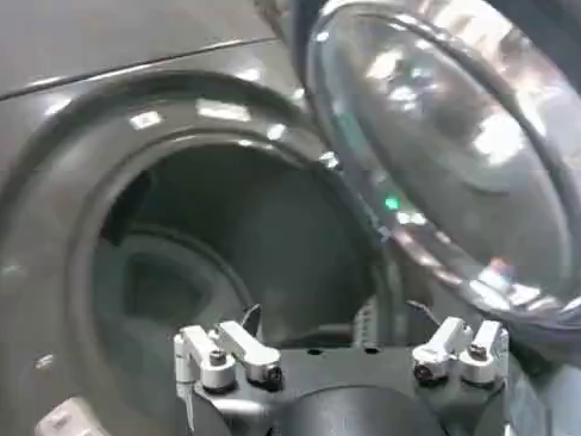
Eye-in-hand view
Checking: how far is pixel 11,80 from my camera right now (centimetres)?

42.6 centimetres

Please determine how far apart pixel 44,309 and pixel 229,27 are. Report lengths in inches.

20.5 inches

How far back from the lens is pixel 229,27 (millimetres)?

675 millimetres

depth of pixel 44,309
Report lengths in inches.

14.4 inches

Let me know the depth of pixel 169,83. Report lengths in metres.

0.520 metres

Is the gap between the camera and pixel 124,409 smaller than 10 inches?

nope

